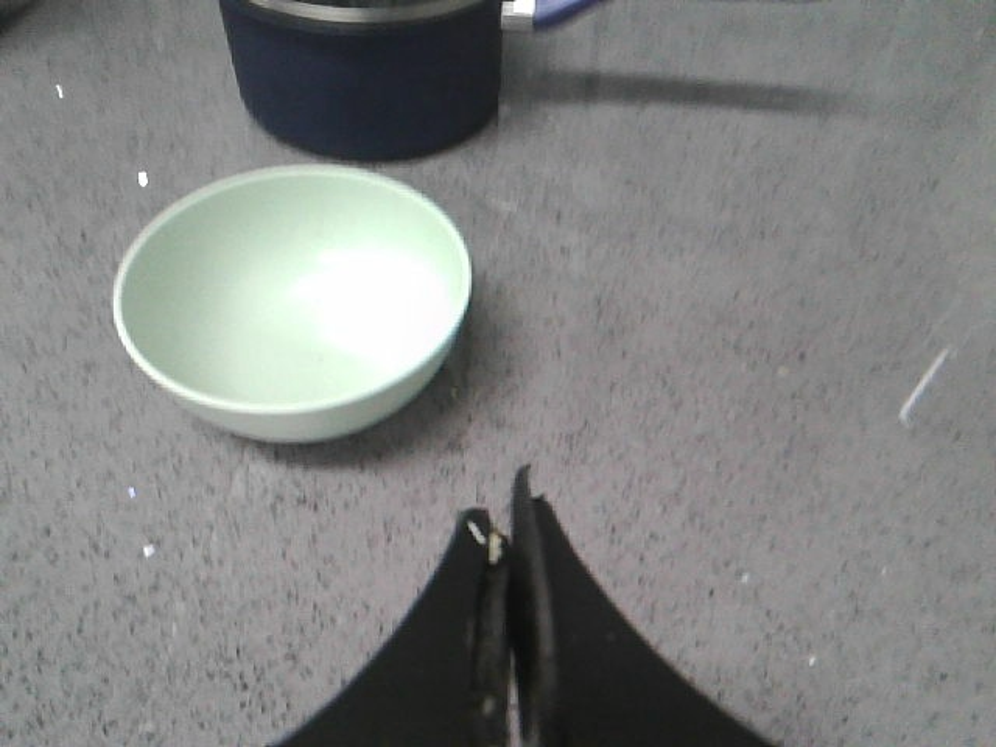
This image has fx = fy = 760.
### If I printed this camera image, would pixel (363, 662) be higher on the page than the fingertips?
No.

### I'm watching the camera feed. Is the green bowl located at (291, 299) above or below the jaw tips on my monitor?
In the camera image, the green bowl located at (291, 299) is above the jaw tips.

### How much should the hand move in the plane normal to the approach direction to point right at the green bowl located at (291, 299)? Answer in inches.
Go 3.9 in left and 1.2 in down.

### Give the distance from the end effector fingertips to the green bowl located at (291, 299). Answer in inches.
It's 10.6 in.

